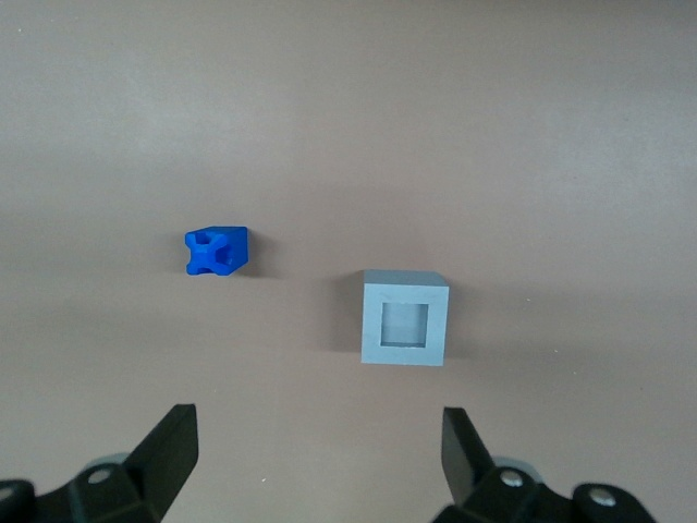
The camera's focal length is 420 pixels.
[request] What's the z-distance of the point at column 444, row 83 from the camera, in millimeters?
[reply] 488 millimeters
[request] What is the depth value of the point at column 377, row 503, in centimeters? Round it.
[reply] 58 centimeters
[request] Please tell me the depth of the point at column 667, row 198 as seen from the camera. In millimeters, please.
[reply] 508 millimeters
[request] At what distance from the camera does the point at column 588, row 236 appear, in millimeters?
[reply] 516 millimeters
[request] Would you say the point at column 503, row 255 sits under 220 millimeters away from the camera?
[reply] no
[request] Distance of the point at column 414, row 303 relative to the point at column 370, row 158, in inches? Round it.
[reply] 7 inches
